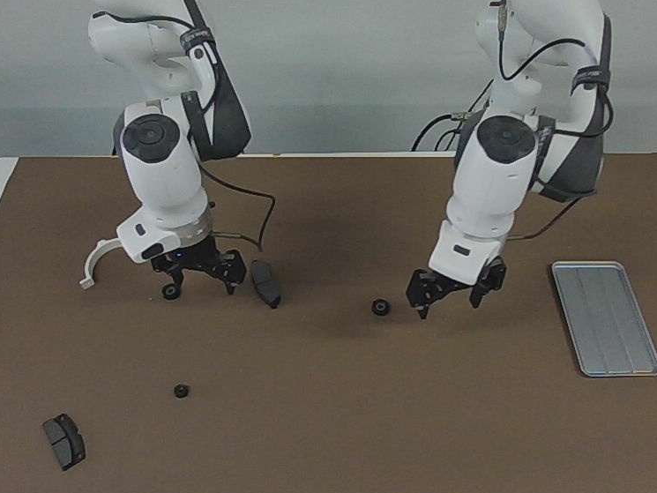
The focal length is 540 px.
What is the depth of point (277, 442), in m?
0.863
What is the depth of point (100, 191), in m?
1.170
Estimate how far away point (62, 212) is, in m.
1.133
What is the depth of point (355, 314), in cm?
100.2
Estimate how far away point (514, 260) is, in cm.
107.9
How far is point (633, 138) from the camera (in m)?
2.101
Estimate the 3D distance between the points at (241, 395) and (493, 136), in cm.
58.3
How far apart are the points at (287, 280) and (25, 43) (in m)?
1.278
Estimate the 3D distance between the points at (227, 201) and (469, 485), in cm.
72.7
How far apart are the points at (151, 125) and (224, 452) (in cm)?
50.7
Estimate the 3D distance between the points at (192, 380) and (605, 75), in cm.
77.5
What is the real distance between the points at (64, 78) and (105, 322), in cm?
115.7
